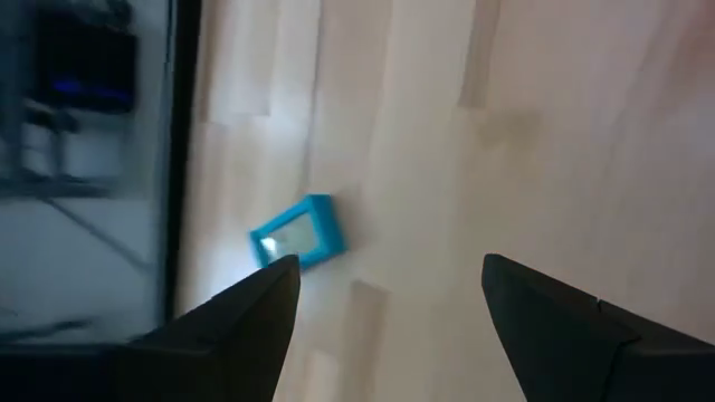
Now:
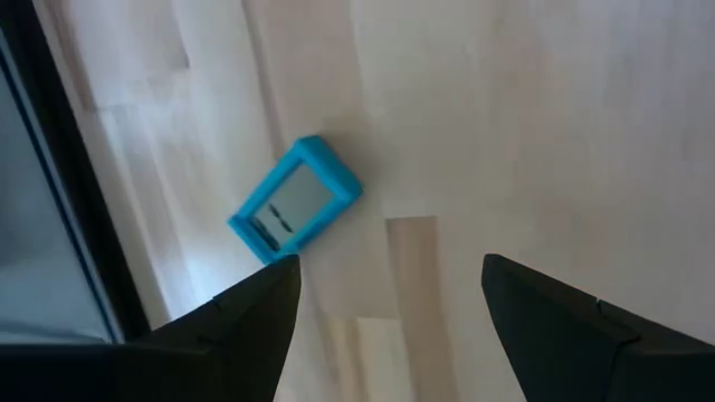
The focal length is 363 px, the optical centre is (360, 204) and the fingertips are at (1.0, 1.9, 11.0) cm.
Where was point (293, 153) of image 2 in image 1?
[304, 202]
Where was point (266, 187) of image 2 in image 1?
[278, 220]
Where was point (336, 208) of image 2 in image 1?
[316, 256]
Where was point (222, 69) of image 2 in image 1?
[287, 125]
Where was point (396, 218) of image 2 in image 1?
[362, 281]
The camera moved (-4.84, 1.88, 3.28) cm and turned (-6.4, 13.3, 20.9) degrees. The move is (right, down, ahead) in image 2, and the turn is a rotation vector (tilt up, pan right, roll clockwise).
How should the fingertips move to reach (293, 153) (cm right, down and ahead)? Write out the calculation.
Same point in image 1: (304, 202)
Lens distortion: small
With the camera's turn undone = (304, 202) rotated by (6.4, -13.3, -20.9) degrees = (210, 198)
Disparity in x = 210 - 293 = -83 px
Pixels from centre = 210 - 360 = -150 px
Depth = (focal length × move right - pixels from centre × move ahead) / disparity = (363 × (-4.84) - (-150) × 3.28) / (-83) = (-1756.92 - (-492)) / (-83) = -1264.92 / (-83) = 15.2 cm
Right of the camera = (x - centre x) × depth / focal length = (293 - 360) × 15.2 / 363 = -2.8 cm
Down from the camera = (y - centre y) × depth / focal length = (153 - 204) × 15.2 / 363 = -2.1 cm
Offset = (right, down, depth) - fingertips = (-2.8, -2.1, 15.2) - (1.0, 1.9, 11.0) = (-3.8, -4.0, 4.2) cm
Between the fingers? no
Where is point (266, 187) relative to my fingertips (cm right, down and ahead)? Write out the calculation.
Same point in image 1: (278, 220)
Lens distortion: small
With the camera's turn undone = (278, 220) rotated by (6.4, -13.3, -20.9) degrees = (190, 226)
Disparity in x = 190 - 266 = -76 px
Pixels from centre = 190 - 360 = -170 px
Depth = (focal length × move right - pixels from centre × move ahead) / disparity = (363 × (-4.84) - (-170) × 3.28) / (-76) = (-1756.92 - (-557.6)) / (-76) = -1199.32 / (-76) = 15.8 cm
Right of the camera = (x - centre x) × depth / focal length = (266 - 360) × 15.8 / 363 = -4.1 cm
Down from the camera = (y - centre y) × depth / focal length = (187 - 204) × 15.8 / 363 = -0.7 cm
Offset = (right, down, depth) - fingertips = (-4.1, -0.7, 15.8) - (1.0, 1.9, 11.0) = (-5.1, -2.6, 4.8) cm
Between the fingers? no
